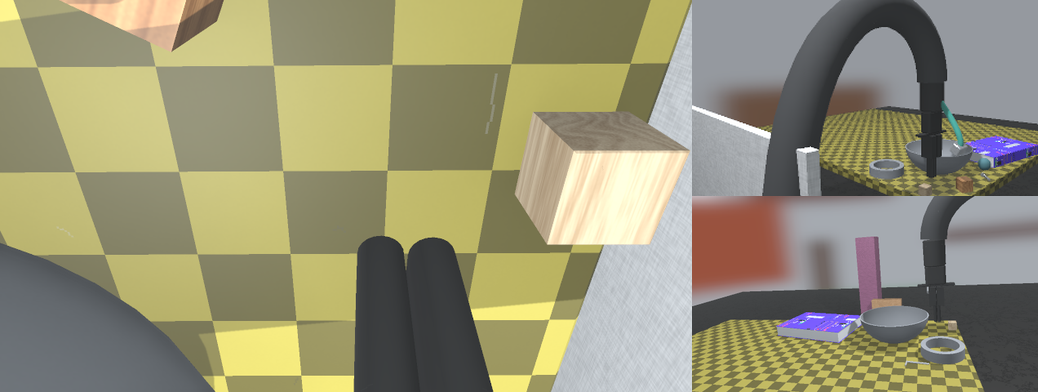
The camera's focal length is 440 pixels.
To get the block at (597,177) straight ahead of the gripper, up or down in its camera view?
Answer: up
